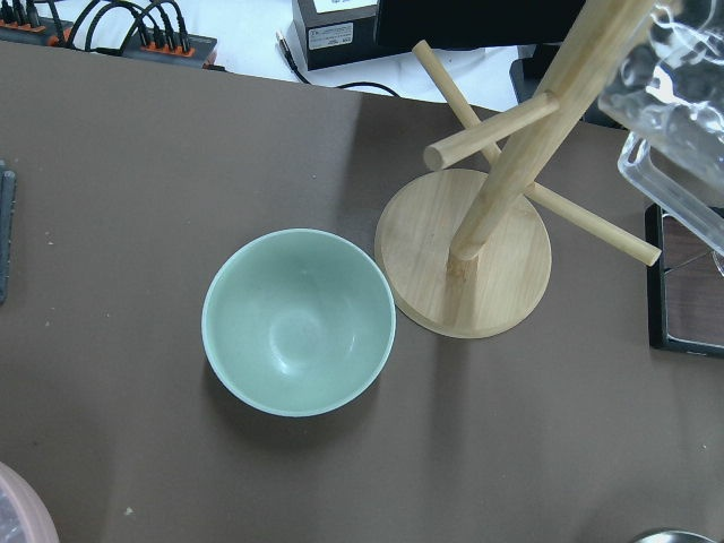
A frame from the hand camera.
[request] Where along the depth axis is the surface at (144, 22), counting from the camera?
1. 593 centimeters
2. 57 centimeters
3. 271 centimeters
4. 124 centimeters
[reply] 2
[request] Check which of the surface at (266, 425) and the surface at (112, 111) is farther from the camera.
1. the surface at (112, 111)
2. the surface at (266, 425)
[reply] 1
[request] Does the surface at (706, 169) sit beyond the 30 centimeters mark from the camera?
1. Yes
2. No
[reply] 2
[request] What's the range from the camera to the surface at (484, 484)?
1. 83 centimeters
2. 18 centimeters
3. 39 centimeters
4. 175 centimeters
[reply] 3
